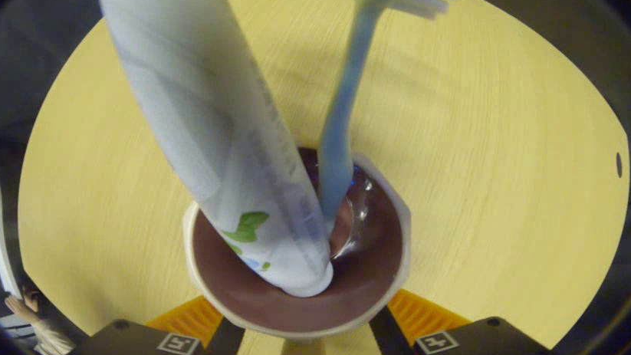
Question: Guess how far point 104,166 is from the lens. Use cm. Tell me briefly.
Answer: It's 17.2cm away.

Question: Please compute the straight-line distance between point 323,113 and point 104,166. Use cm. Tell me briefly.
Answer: About 21.4cm, straight-line.

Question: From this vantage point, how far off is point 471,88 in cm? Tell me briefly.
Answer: Roughly 19.1cm from the viewpoint.

